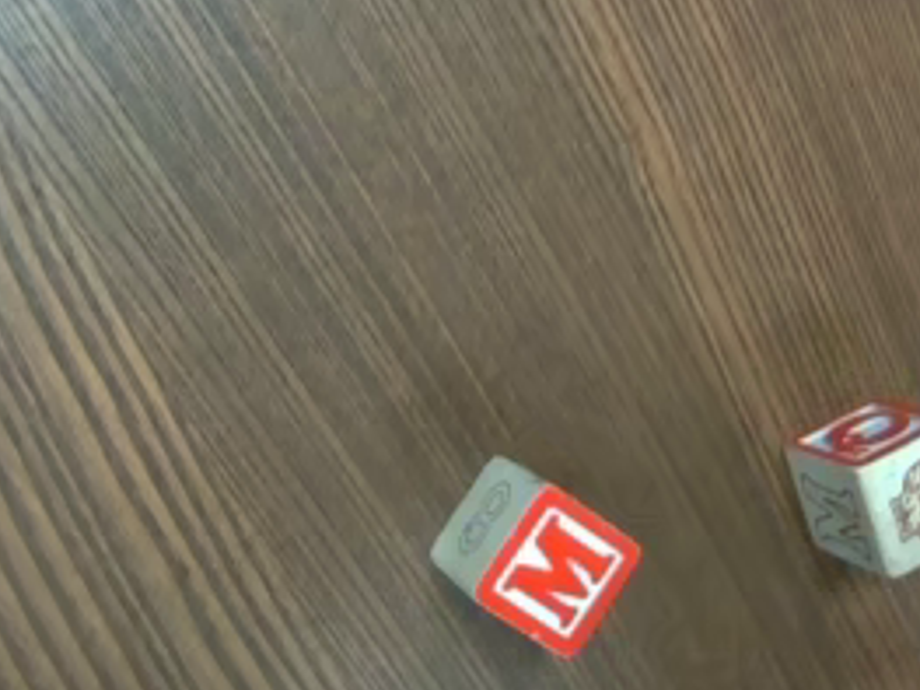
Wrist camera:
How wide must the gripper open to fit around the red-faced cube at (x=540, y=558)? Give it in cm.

Approximately 4.1 cm.

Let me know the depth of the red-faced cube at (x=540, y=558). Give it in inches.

I'd estimate 9.8 in.

